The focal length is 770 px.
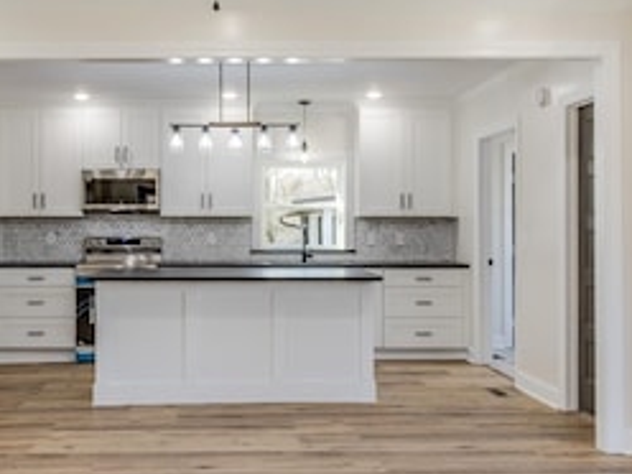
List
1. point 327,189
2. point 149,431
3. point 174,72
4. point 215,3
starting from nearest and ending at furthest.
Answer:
point 215,3, point 149,431, point 174,72, point 327,189

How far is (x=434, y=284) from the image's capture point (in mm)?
7089

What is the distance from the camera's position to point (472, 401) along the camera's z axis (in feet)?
18.1

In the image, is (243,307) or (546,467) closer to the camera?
(546,467)

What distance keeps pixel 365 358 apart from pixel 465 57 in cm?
222

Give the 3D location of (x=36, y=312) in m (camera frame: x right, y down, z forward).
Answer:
(-2.51, 0.67, 6.67)

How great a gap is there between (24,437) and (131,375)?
961mm

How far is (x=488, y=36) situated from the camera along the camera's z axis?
4.19 meters

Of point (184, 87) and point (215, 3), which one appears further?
point (184, 87)

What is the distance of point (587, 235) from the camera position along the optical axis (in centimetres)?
518

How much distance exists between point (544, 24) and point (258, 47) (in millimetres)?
1551

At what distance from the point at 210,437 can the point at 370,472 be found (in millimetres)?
1062

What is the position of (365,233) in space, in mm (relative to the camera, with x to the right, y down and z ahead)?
(447, -42, 7490)

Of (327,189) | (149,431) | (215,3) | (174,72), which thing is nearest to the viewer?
(215,3)

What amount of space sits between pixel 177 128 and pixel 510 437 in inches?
148

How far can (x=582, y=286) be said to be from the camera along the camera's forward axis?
17.1 feet

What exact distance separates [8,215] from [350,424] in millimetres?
3990

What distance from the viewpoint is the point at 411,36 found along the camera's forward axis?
4157 millimetres

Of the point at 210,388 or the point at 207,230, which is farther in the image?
the point at 207,230

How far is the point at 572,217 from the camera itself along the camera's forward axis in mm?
5200

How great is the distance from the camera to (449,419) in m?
5.01

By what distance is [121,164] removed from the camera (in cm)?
706

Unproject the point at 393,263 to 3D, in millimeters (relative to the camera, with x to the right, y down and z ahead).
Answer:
(682, 241, 7163)
